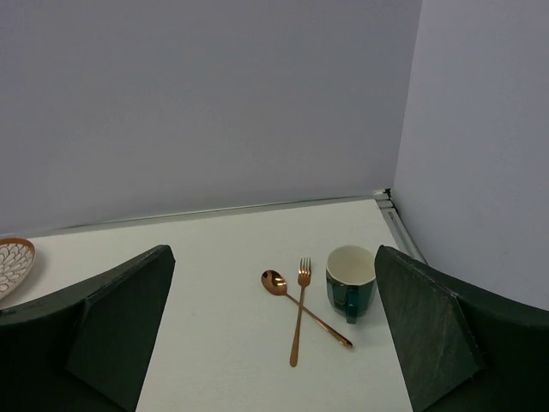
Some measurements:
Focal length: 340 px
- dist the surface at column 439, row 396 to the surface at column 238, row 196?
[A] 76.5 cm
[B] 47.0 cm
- A
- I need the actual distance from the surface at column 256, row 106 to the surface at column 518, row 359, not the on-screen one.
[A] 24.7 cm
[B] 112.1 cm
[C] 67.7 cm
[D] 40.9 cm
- C
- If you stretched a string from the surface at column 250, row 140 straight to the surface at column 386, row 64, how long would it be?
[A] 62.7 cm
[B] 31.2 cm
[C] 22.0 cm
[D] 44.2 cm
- B
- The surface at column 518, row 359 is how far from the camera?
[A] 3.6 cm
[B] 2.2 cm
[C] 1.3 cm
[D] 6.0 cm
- D
